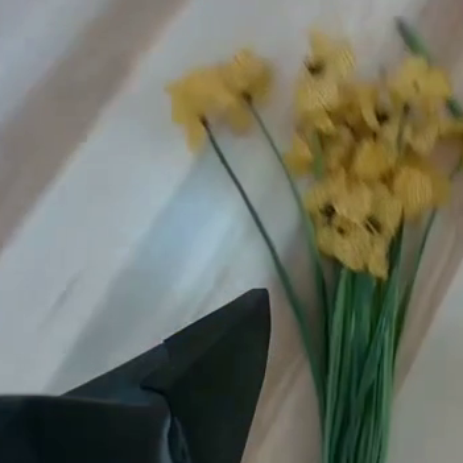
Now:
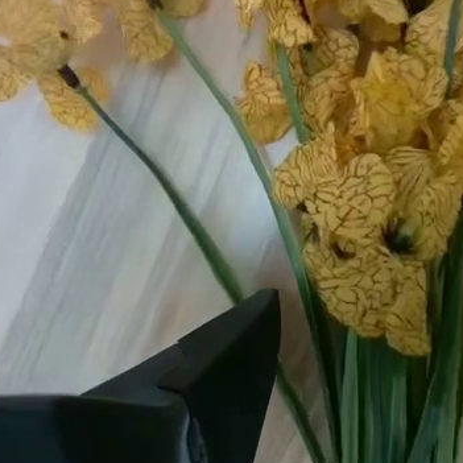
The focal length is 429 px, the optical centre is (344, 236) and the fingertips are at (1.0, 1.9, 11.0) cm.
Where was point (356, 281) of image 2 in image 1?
[355, 243]
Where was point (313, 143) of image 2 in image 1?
[330, 177]
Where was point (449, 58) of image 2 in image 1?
[398, 146]
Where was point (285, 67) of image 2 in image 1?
[318, 142]
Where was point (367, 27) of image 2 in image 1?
[357, 127]
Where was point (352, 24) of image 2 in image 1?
[351, 125]
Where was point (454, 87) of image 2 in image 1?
[399, 162]
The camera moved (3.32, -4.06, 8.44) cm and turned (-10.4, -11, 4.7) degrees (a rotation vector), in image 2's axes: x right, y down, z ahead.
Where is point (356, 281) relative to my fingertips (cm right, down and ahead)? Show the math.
Match in image 1: (355, 243)
Lens distortion: small
Corrected for the turn = (355, 243) rotated by (10.4, 11, -4.7) degrees = (437, 159)
Shift in y = 159 - 281 = -122 px
Pixels from centre = 159 - 236 = -77 px
Depth = (focal length × move down - pixels from centre × move ahead) / shift = (429 × (-4.06) - (-77) × 8.44) / (-122) = (-1741.74 - (-649.88)) / (-122) = -1091.86 / (-122) = 8.9 cm
Right of the camera = (x - centre x) × depth / focal length = (356 - 344) × 8.9 / 429 = 0.2 cm
Down from the camera = (y - centre y) × depth / focal length = (281 - 236) × 8.9 / 429 = 0.9 cm
Offset = (right, down, depth) - fingertips = (0.2, 0.9, 8.9) - (1.0, 1.9, 11.0) = (-0.8, -1.0, -2.1) cm
Would the fingertips close on that exact spot? maybe
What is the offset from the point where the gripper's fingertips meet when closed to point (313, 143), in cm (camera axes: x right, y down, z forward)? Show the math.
Match in image 1: (330, 177)
Lens distortion: small
Corrected for the turn = (330, 177) rotated by (10.4, 11, -4.7) degrees = (406, 91)
Shift in x = 406 - 313 = 93 px
Pixels from centre = 406 - 344 = 62 px
Depth = (focal length × move right - pixels from centre × move ahead) / shift = (429 × 3.32 - 62 × 8.44) / 93 = (1424.28 - 523.28) / 93 = 901 / 93 = 9.7 cm
Right of the camera = (x - centre x) × depth / focal length = (313 - 344) × 9.7 / 429 = -0.7 cm
Down from the camera = (y - centre y) × depth / focal length = (143 - 236) × 9.7 / 429 = -2.1 cm
Offset = (right, down, depth) - fingertips = (-0.7, -2.1, 9.7) - (1.0, 1.9, 11.0) = (-1.7, -4.0, -1.3) cm
Would the fingertips close on that exact spot? no
